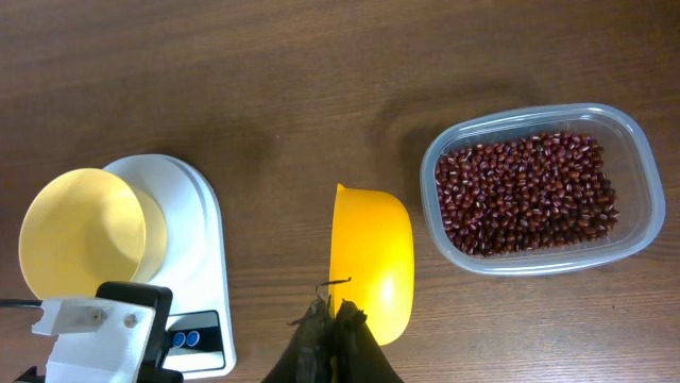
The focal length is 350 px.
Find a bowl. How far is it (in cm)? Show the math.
Pixel: (593, 118)
Opposite edges: (424, 207), (658, 174)
Size in pixels = sqrt((658 - 424)^2 + (207 - 174)^2) = 236 px
Actual size ≈ 16.4 cm
Depth = focal length * actual size / size in pixels = 350 * 16.4 / 236 = 24.3 cm
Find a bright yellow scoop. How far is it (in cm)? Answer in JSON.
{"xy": [372, 244], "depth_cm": 11.8}
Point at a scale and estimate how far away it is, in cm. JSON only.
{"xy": [192, 272], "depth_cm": 32.6}
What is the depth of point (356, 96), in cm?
36.2
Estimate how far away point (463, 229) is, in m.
0.280
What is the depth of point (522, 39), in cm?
34.7
